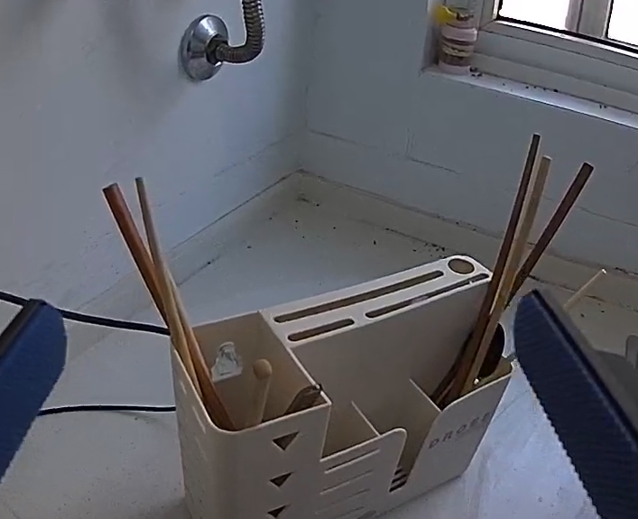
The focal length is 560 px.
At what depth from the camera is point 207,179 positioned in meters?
0.59

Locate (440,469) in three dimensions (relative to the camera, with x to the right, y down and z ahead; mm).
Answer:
(91, 160, 389)

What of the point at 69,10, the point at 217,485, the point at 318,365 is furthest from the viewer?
the point at 69,10

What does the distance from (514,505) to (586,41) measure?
523 mm

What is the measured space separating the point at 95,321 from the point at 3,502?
0.642 ft

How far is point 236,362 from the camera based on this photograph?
1.064 ft

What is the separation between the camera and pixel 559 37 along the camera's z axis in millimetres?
596

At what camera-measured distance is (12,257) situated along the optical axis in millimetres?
395

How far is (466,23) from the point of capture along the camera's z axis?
603 mm

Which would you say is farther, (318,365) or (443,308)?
(443,308)

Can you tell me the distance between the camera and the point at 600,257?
63.0cm

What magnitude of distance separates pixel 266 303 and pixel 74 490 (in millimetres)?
288

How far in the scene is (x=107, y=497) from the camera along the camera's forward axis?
0.37 meters

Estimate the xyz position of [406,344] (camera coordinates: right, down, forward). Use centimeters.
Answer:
(5.5, 5.5, 34.7)

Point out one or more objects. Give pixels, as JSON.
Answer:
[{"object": "cream utensil holder", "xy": [337, 438]}]

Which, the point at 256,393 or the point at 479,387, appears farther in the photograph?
the point at 479,387

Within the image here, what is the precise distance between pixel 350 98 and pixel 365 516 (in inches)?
20.19

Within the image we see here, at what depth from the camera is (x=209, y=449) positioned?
0.845 feet
